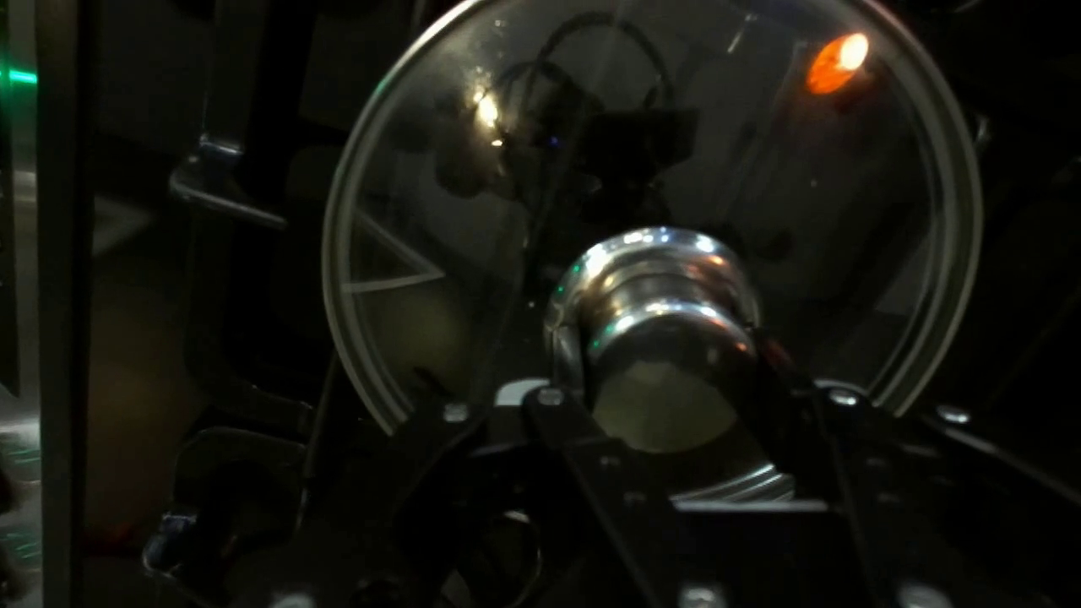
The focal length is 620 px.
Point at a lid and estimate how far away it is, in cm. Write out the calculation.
Pixel: (576, 121)
Endpoints: (326, 219), (979, 194)
Apparent size = √((979 - 326)² + (219 - 194)²) = 653 px
Physical size ≈ 18.2 cm
Depth = focal length · physical size / apparent size = 620 · 18.2 / 653 = 17.3 cm
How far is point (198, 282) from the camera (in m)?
0.25
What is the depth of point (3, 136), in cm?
23.9
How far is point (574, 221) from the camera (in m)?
0.19
